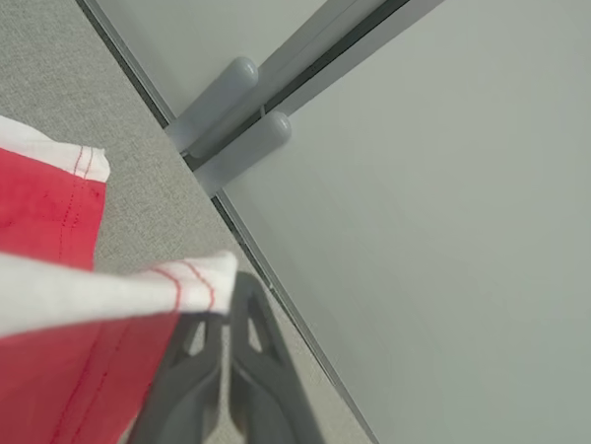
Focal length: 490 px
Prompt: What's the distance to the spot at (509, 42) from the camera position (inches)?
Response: Roughly 17.6 in

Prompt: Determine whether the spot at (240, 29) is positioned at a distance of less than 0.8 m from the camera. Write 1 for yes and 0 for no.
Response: 1

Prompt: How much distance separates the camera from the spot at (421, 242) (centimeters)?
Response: Roughly 57.1 cm

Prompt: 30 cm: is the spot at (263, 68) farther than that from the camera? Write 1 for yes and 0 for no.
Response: 1

